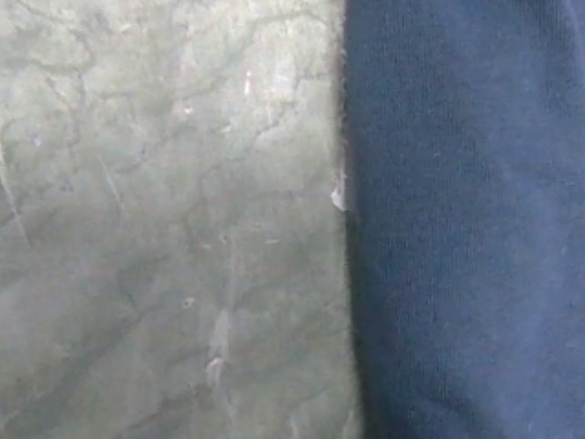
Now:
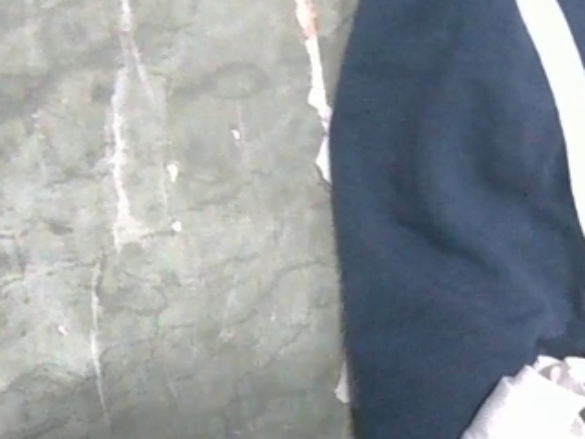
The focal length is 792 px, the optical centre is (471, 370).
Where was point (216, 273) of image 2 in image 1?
[162, 18]
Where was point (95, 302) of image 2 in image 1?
out of view
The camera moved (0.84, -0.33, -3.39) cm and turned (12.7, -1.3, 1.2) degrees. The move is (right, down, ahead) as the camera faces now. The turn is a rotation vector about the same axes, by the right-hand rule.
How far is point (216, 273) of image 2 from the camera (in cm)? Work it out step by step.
Same point in image 1: (162, 18)
Lens distortion: small
Without the rotation = (162, 18) rotated by (-12.7, 1.3, -1.2) degrees = (198, 220)
Parallax in y = 220 − 273 = -53 px
Pixels from centre = 220 − 370 = -150 px
Depth = (focal length × move down − pixels from centre × move ahead) / parallax = (792 × (-0.33) − (-150) × (-3.39)) / (-53) = (-261.36 − 508.5) / (-53) = -769.86 / (-53) = 14.5 cm
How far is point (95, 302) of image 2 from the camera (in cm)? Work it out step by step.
Same point in image 1: out of view, so can't triangulate
Estimated depth ≈ 12.5 cm
